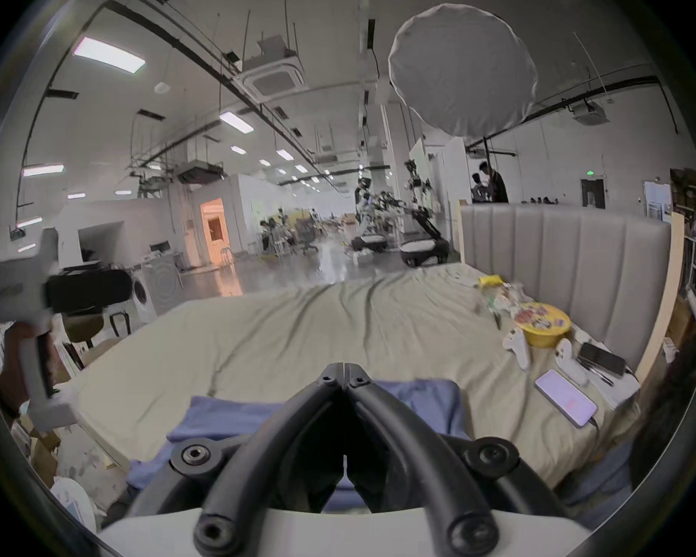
Distance of the surface at [328, 102] relative to the surface at [262, 284]? Answer: ~21.5 feet
Which is farther away in this picture, the surface at [253, 191] or the surface at [328, 102]? Answer: the surface at [253, 191]
is the surface at [375, 378] more distant from the lens than the surface at [216, 188]
Yes or no? Answer: no
I want to know how far the surface at [375, 378] is from the surface at [278, 268]. Answer: ~14.1 feet
